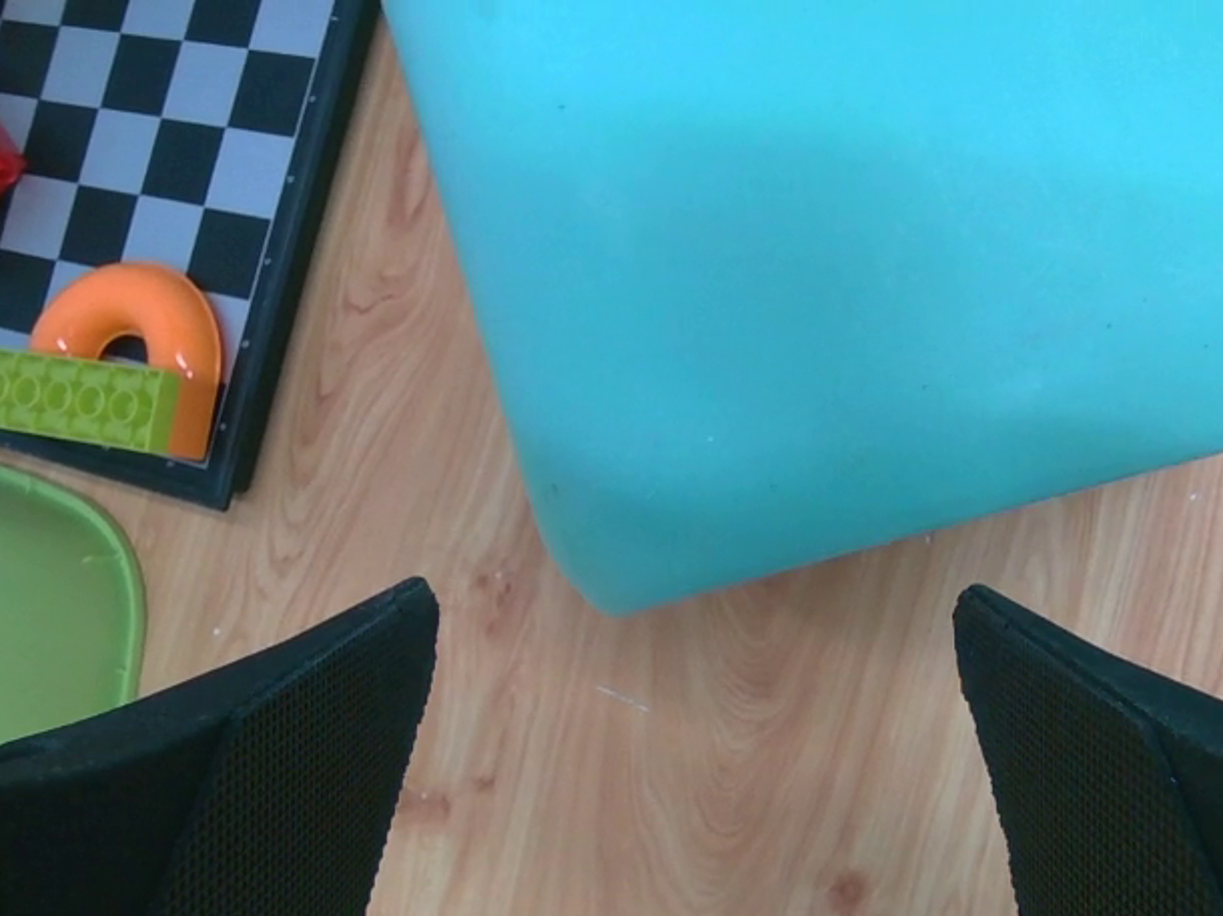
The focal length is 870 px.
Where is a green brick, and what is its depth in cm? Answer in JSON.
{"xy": [99, 401], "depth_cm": 34.0}
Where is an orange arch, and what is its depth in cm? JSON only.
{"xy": [141, 301], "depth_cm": 35.1}
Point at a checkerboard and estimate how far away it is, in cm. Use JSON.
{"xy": [171, 101], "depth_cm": 37.6}
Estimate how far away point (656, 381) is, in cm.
13.7
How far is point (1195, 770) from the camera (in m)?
0.077
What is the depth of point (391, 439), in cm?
35.8
